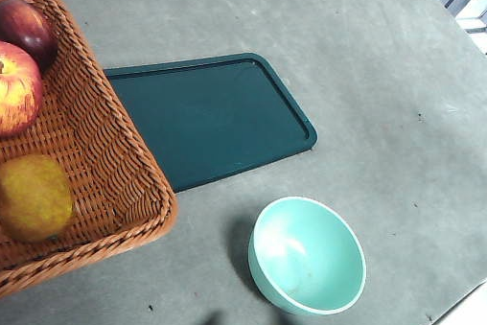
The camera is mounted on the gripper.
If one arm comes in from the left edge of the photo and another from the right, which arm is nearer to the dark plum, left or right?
left

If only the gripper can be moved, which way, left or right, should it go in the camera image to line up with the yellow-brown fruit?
left

